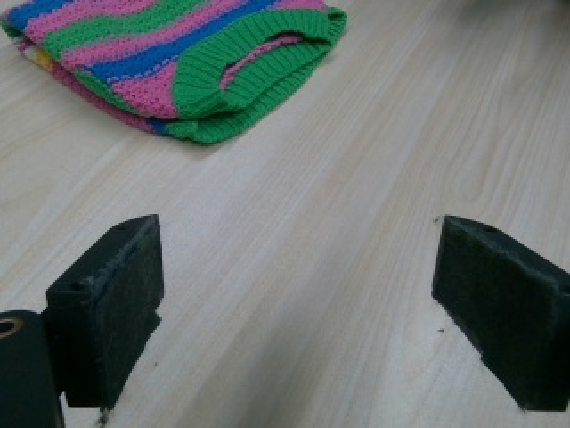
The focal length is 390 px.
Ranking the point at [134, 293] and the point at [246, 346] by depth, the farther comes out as the point at [246, 346].
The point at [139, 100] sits 176mm from the camera.
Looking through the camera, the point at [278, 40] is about 225mm away.
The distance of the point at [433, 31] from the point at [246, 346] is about 244mm.
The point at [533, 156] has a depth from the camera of 216mm.
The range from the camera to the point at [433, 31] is 268mm.
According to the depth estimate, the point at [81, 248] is 154mm from the camera.
